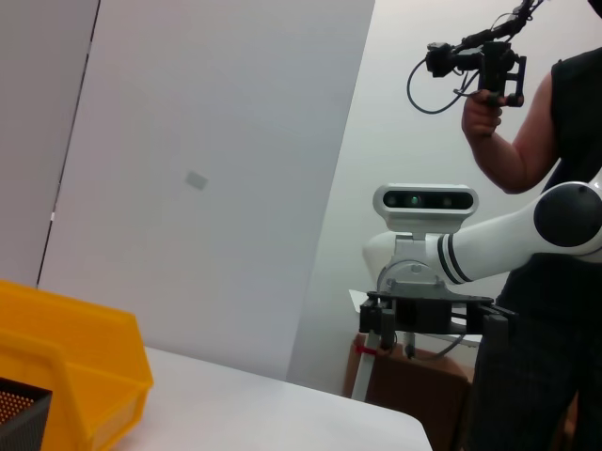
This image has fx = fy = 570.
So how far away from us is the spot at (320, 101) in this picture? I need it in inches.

Approx. 33.9 inches.

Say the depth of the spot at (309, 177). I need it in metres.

Approx. 0.866 metres.

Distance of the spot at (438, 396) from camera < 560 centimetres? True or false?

True.

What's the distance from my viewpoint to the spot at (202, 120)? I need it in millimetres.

Approx. 861 millimetres.

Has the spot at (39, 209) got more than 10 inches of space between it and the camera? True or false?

True.

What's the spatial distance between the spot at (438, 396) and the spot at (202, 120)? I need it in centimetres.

Approx. 195.6 centimetres.

